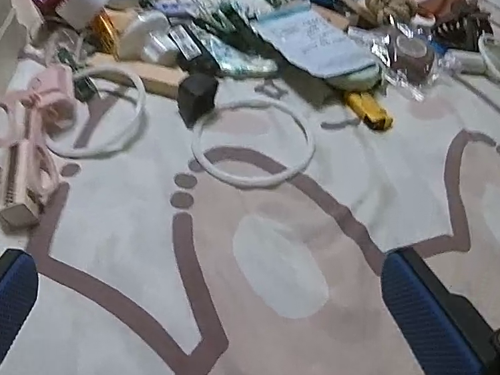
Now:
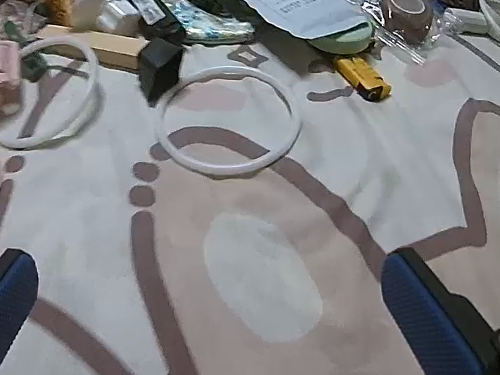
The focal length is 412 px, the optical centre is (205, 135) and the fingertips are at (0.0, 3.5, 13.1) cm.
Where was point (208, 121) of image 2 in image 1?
[237, 143]
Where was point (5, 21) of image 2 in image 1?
[57, 46]
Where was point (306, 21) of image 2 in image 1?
[321, 61]
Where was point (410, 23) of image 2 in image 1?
[413, 64]
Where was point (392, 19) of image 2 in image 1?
[397, 61]
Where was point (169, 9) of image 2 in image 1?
[204, 46]
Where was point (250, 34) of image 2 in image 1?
[273, 70]
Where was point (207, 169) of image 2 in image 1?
[236, 181]
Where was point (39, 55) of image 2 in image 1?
[89, 79]
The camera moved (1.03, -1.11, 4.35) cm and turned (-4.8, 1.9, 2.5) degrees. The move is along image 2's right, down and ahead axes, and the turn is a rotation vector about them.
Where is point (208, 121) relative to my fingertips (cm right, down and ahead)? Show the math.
In image 1: (237, 143)
Lens distortion: small
Without the rotation = (237, 143) rotated by (4.8, -1.9, -2.5) degrees = (223, 107)
Disparity in x = 223 - 208 = 15 px
Pixels from centre = 223 - 205 = 18 px
Depth = (focal length * move right - pixels from centre * move ahead) / disparity = (412 * 1.03 - 18 * 4.35) / 15 = (424.36 - 78.3) / 15 = 346.06 / 15 = 23.1 cm
Right of the camera = (x - centre x) * depth / focal length = (208 - 205) * 23.1 / 412 = 0.2 cm
Down from the camera = (y - centre y) * depth / focal length = (121 - 135) * 23.1 / 412 = -0.8 cm
From the fingertips = (right, down, depth) - fingertips = (0.2, -0.8, 23.1) - (0.0, 3.5, 13.1) = (0.2, -4.3, 10.0) cm
Would closing now pinch that exact spot? no
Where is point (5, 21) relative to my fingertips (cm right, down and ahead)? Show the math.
In image 1: (57, 46)
Lens distortion: too large to triangulate
Depth by eye ≈ 28.6 cm
Right of the camera ≈ -15.7 cm
Down from the camera ≈ -9.0 cm
From the fingertips = (right, down, depth) - fingertips = (-15.7, -9.0, 28.6) - (0.0, 3.5, 13.1) = (-15.7, -12.5, 15.5) cm
Would closing now pinch that exact spot? no
